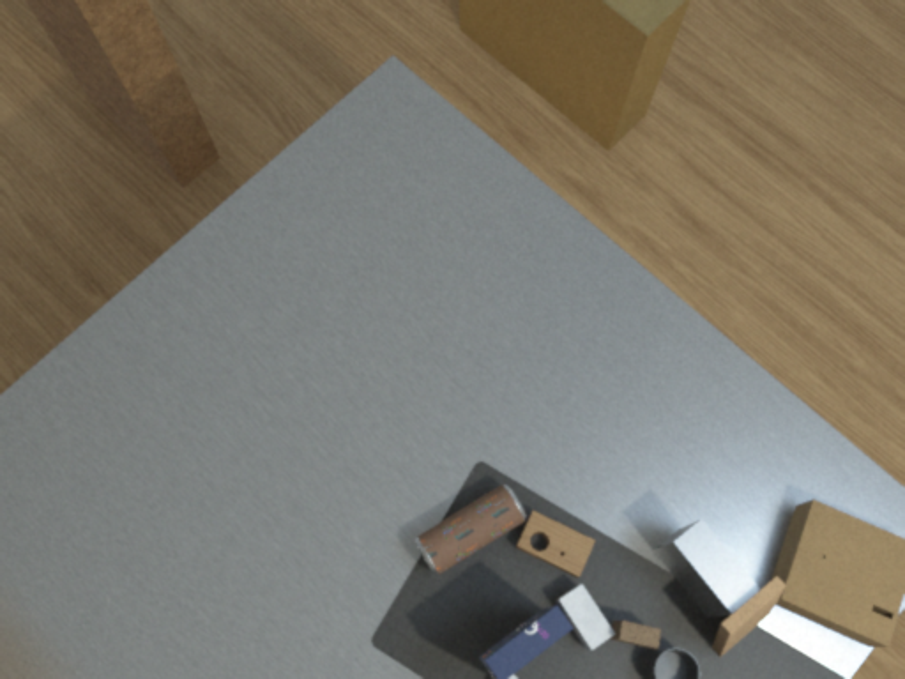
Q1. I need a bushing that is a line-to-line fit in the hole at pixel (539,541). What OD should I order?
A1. about 1.0 inches

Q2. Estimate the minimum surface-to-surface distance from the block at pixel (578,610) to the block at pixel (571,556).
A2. about 0.4 inches

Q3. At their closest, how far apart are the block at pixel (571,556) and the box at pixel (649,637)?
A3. about 2.6 inches

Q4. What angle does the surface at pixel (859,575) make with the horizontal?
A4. about 0 degrees

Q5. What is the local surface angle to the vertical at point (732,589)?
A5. about 90 degrees

